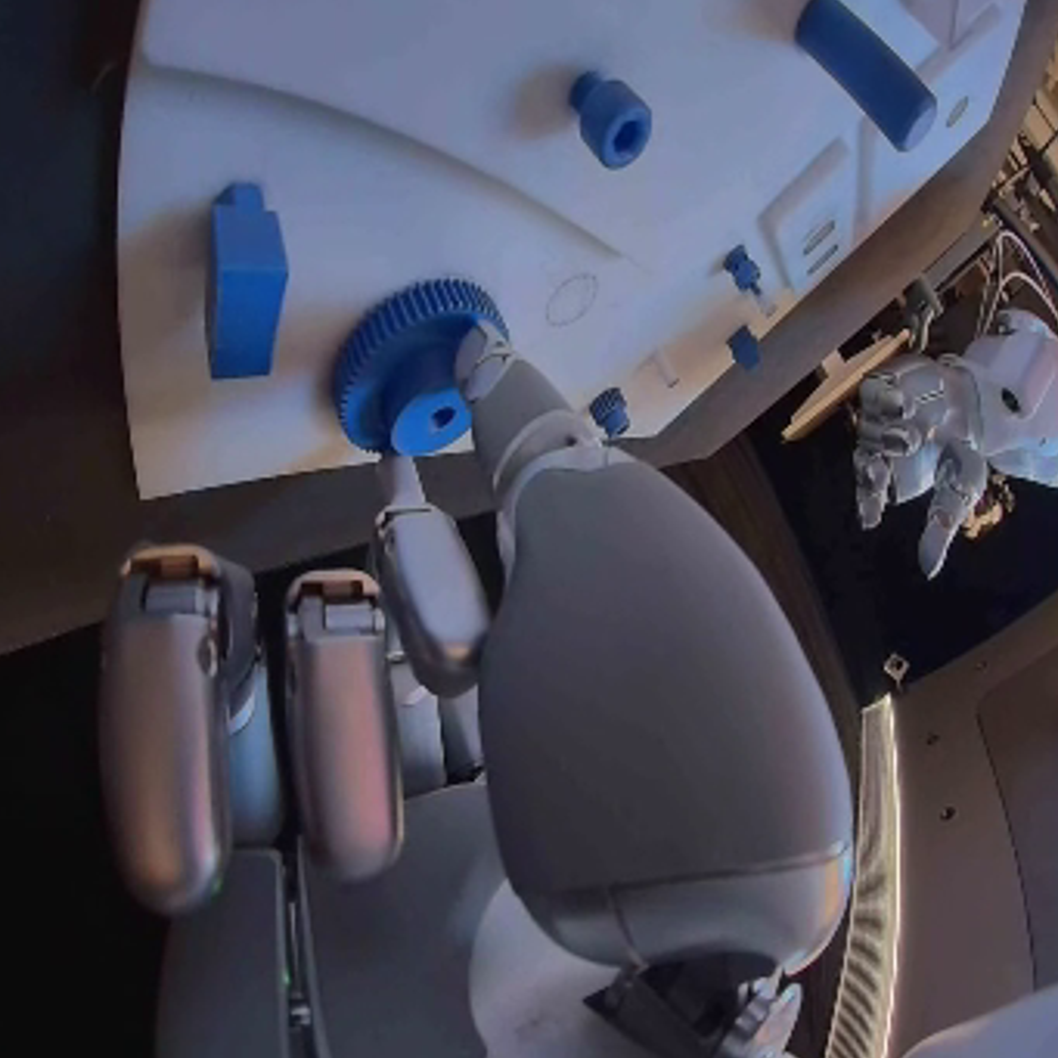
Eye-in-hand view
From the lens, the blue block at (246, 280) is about 5.5 centimeters away.
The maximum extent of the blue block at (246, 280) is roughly 3.1 centimeters.
